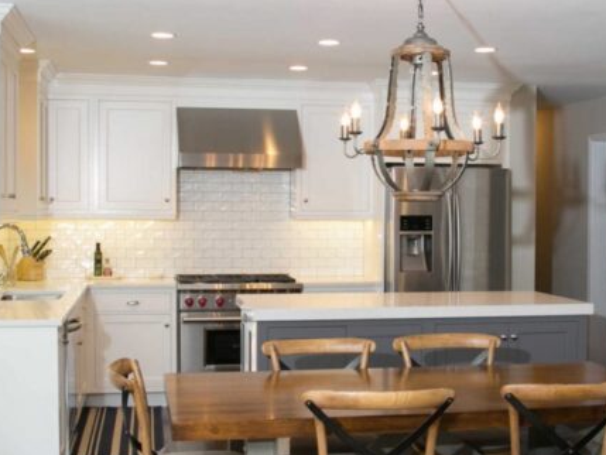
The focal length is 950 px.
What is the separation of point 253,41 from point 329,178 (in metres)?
1.93

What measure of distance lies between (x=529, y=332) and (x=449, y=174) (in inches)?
56.5

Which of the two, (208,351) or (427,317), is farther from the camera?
(208,351)

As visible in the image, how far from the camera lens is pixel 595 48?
542 cm

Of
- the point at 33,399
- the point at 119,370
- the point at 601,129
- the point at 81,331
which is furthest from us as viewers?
the point at 601,129

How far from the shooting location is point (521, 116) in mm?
7016

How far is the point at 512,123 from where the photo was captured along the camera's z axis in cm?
703

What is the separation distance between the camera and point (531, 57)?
5768mm

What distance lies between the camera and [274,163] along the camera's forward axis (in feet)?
22.3

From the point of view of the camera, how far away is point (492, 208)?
6749 mm

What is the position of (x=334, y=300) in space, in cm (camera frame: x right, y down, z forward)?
(17, 39, 506)

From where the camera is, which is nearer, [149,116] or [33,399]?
[33,399]

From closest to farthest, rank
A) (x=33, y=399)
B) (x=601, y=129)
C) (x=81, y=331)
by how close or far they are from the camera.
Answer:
(x=33, y=399) → (x=81, y=331) → (x=601, y=129)

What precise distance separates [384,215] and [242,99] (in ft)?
4.47

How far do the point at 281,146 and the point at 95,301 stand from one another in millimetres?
1697

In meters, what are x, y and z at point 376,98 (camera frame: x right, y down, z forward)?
(0.53, -0.93, 6.83)

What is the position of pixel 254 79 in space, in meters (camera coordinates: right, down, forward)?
(-0.34, -1.07, 6.92)

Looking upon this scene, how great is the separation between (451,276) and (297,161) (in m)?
1.37

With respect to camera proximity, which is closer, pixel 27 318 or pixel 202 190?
pixel 27 318

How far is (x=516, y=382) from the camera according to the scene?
362 centimetres

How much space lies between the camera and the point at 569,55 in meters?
5.67

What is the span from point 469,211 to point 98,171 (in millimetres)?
2671

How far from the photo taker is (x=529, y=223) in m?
7.08
